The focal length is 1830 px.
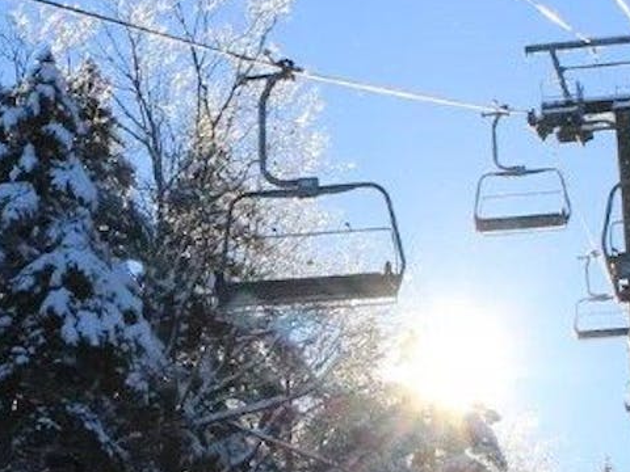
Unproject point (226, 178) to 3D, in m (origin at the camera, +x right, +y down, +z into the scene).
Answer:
(-1.25, -0.81, 25.91)

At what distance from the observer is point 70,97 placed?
2337 cm

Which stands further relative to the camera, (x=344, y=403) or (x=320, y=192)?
(x=344, y=403)

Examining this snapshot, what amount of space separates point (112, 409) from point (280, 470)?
20.3 ft

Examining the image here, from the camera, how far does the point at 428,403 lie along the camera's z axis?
32540 millimetres

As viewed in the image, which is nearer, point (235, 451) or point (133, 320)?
point (133, 320)

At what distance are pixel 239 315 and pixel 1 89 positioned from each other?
4.39m

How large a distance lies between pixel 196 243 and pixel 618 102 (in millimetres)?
5948

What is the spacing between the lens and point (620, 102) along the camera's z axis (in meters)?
25.3

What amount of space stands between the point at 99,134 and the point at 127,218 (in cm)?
154

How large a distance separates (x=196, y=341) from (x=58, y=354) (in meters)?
4.48

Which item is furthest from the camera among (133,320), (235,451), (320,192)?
(235,451)

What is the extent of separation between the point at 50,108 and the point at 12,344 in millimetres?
3072

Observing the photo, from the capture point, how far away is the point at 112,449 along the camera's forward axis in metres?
22.0

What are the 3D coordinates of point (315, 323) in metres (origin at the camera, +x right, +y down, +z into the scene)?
(0.00, 1.26, 26.79)

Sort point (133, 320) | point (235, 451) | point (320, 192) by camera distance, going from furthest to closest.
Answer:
point (235, 451), point (133, 320), point (320, 192)

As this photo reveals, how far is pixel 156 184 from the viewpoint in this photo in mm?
26002

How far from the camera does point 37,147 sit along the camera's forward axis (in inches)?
893

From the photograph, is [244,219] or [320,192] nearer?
[320,192]

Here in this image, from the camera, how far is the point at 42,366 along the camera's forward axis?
70.1 feet

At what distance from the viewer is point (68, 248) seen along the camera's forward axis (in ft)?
71.2

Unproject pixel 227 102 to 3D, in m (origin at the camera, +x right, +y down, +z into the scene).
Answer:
(-1.24, -1.89, 26.08)

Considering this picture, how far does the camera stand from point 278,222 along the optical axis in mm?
28236
